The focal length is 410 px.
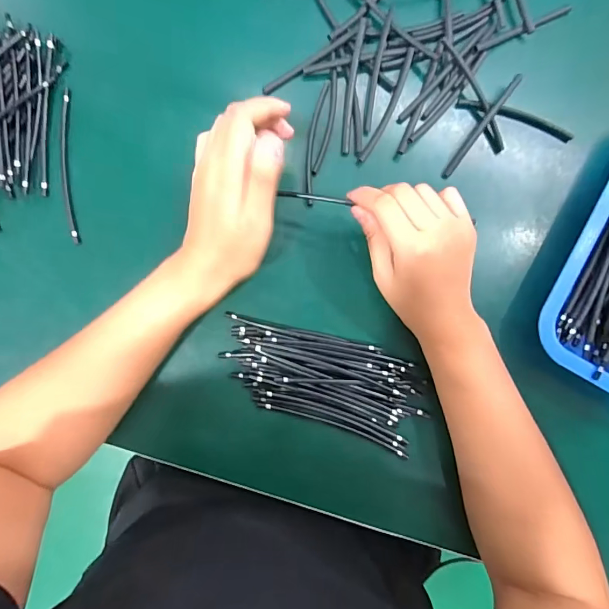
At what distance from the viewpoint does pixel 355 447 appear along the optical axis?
37.5 cm

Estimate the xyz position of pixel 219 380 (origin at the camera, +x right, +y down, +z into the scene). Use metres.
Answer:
(-0.075, 0.067, 0.366)

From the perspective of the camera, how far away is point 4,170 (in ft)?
1.172

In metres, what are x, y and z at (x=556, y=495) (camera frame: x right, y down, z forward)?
(0.195, 0.147, 0.320)

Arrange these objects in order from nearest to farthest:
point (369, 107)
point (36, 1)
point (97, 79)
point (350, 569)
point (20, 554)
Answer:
point (20, 554)
point (350, 569)
point (369, 107)
point (36, 1)
point (97, 79)

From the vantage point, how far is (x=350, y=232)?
15.03 inches

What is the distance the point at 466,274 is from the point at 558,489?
0.599 feet

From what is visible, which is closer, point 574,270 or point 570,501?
point 570,501

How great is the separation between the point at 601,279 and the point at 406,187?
8.01 inches

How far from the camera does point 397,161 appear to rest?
39.5 centimetres

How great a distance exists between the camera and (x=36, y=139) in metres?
0.366

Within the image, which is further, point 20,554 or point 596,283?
point 596,283

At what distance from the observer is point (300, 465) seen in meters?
0.369

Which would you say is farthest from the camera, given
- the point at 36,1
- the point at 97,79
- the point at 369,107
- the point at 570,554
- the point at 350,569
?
the point at 97,79

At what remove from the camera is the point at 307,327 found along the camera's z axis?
1.244ft

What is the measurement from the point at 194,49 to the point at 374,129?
0.366 meters

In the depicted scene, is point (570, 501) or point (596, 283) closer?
point (570, 501)

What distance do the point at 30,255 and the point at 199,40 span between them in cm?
41.4

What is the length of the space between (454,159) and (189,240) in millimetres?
257

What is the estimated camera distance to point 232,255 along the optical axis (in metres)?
0.301

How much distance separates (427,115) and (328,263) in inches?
6.68

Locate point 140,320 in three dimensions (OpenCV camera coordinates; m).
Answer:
(-0.122, 0.012, 0.308)

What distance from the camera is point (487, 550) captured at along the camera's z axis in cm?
34.2
